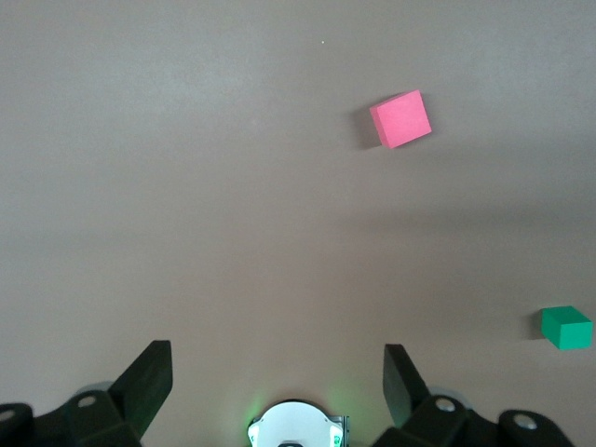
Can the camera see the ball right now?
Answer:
Nope
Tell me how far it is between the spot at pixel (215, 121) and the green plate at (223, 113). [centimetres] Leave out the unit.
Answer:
Green plate not visible
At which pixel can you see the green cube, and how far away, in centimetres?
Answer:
(566, 328), 58.0 cm
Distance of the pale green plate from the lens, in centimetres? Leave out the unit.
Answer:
Not in frame
